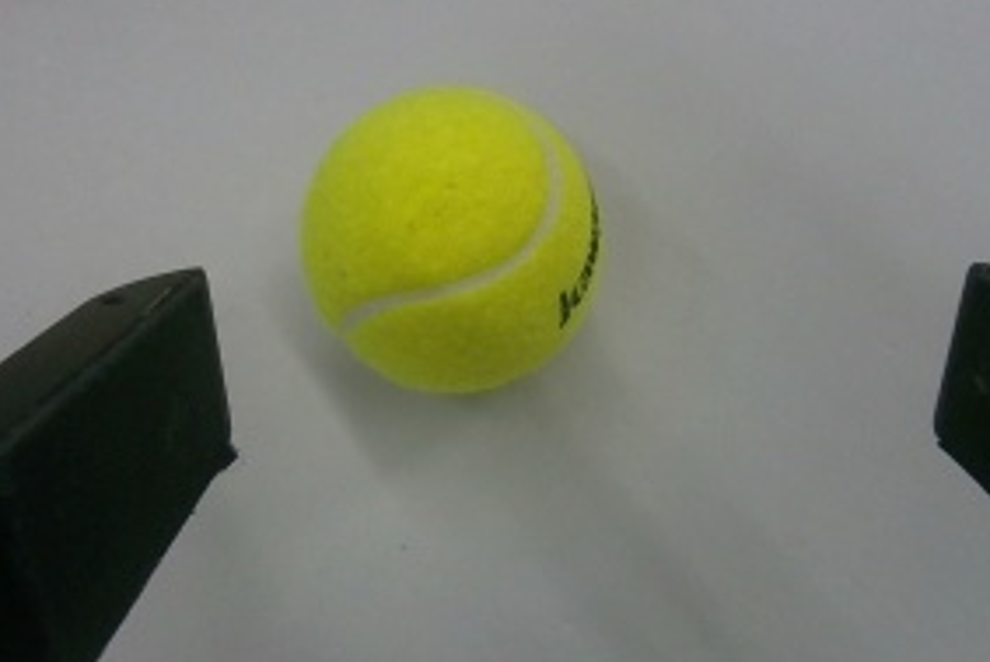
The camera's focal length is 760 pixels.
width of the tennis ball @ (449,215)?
approx. 6.0 cm
